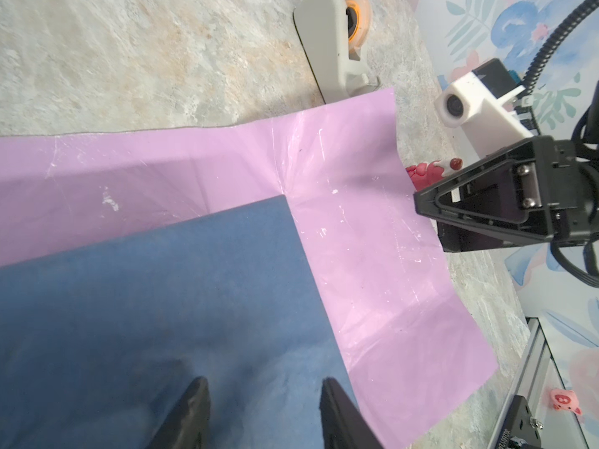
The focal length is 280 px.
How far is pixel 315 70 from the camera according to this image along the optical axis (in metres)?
0.305

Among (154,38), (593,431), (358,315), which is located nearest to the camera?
(154,38)

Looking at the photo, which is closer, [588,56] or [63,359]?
[63,359]

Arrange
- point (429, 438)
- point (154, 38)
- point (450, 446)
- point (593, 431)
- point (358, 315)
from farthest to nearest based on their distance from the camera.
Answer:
point (593, 431) > point (450, 446) > point (429, 438) > point (358, 315) > point (154, 38)

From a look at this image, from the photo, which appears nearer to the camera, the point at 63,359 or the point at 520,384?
the point at 63,359

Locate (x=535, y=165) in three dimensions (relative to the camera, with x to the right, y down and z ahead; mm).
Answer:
(154, -36, 205)

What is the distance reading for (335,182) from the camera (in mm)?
280

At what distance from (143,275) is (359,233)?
0.230m

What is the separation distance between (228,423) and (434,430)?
29.0cm

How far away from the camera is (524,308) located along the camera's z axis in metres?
0.602

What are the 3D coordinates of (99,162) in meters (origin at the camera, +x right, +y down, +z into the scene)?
(-0.117, -0.034, 0.151)

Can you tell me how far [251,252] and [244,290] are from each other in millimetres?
15

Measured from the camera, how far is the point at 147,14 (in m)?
0.195

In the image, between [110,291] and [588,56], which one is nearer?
[110,291]

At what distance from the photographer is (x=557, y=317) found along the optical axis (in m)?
0.572

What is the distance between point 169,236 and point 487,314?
1.626 feet

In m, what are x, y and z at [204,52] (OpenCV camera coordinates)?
(-0.077, -0.129, 0.220)

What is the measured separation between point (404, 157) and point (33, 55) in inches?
15.23

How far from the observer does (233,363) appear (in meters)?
0.100

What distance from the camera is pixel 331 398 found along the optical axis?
8.3 centimetres

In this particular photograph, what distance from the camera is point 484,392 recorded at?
0.388m

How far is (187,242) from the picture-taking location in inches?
3.91

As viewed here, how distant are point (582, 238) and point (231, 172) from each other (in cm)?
23.7
